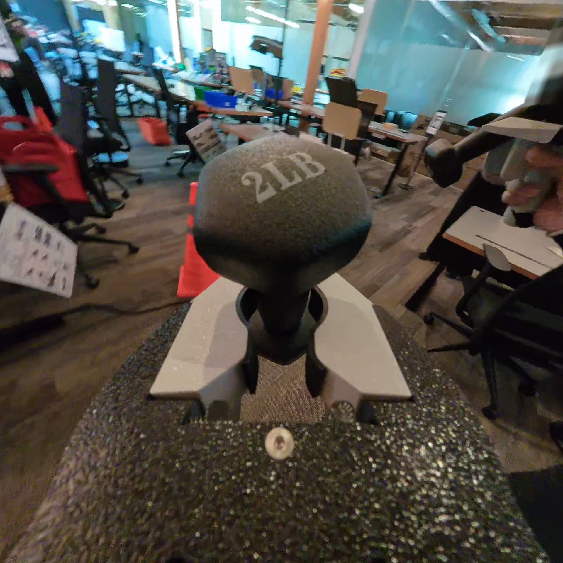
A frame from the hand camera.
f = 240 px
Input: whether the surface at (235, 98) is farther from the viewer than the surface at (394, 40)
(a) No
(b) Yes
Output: a
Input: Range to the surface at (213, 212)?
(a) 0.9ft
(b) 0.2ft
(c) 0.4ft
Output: b
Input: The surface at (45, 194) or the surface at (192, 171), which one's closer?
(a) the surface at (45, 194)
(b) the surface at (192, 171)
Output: a
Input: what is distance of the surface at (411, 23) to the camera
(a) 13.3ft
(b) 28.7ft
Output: a
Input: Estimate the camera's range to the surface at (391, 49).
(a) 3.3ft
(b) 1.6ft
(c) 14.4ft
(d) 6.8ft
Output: c
